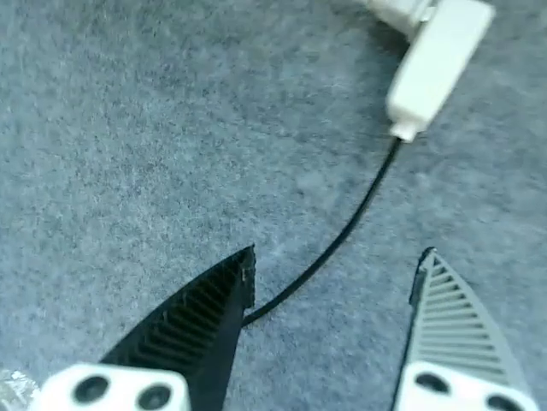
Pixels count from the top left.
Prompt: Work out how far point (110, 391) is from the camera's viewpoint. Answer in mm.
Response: Close to 73 mm.

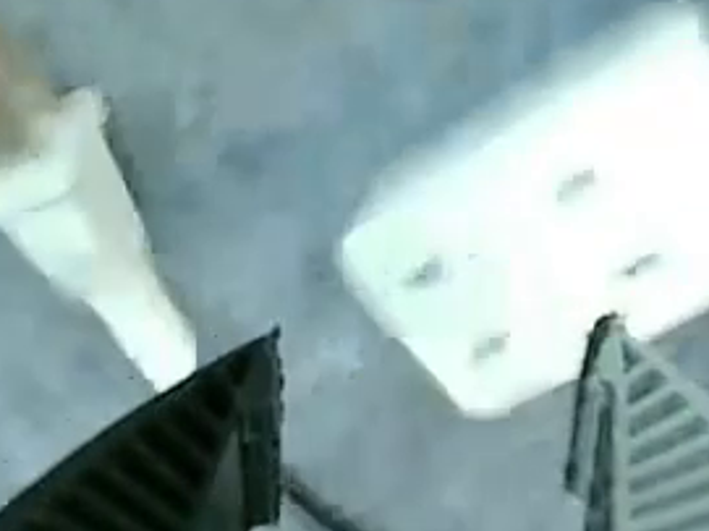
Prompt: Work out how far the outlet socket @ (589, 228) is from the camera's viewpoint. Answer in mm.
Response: Close to 146 mm.

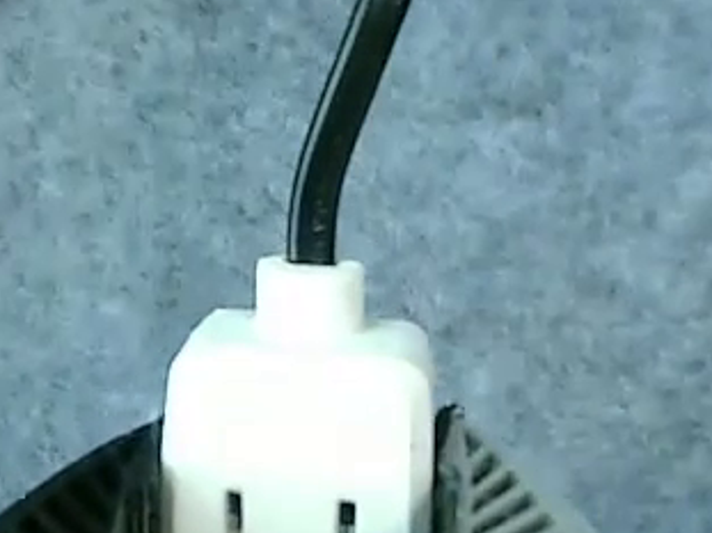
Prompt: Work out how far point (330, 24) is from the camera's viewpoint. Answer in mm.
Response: Close to 198 mm.

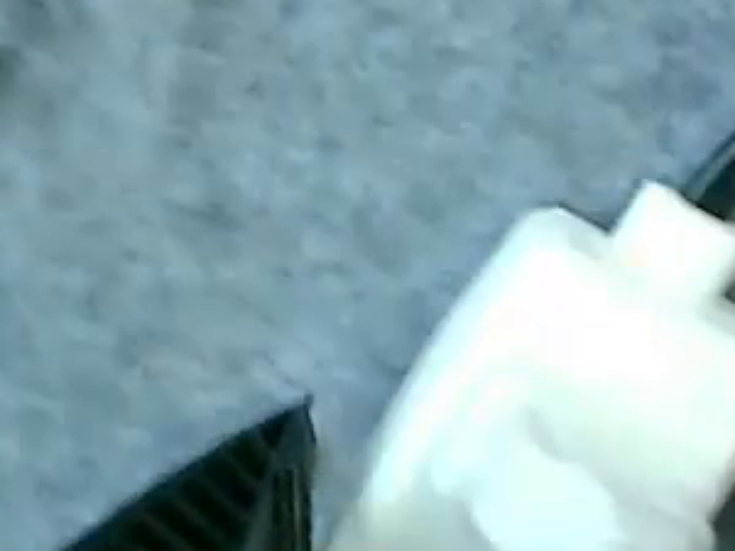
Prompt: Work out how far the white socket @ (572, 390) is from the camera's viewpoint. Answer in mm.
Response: Close to 112 mm.

